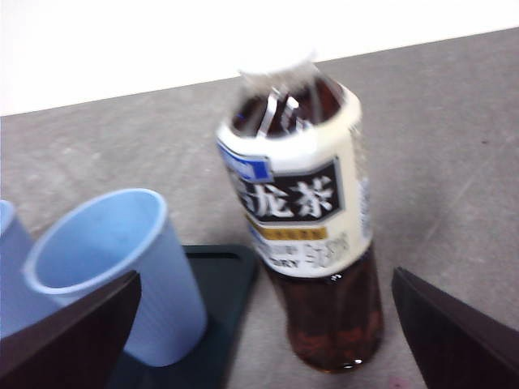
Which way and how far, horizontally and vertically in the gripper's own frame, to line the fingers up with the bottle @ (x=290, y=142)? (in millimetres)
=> 7 mm right / 44 mm up
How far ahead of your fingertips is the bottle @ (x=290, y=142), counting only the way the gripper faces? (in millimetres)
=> 15 mm
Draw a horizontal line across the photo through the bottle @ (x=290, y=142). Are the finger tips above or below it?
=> below
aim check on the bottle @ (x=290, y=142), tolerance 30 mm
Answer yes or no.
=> no
